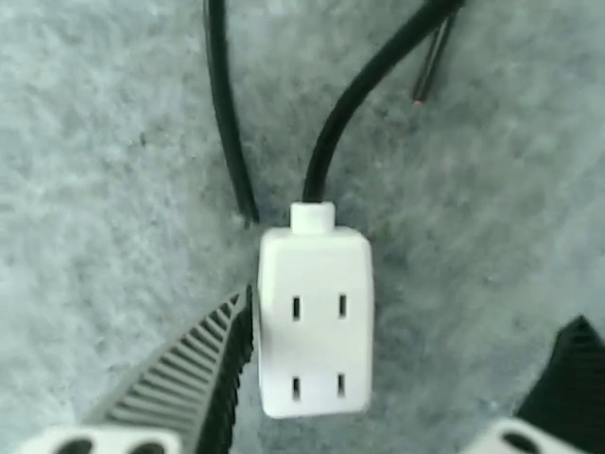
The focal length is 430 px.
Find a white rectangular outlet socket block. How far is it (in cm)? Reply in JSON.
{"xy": [316, 279], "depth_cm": 10.5}
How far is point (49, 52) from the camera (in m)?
0.10
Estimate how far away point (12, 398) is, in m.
0.13
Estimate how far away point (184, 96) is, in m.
0.11
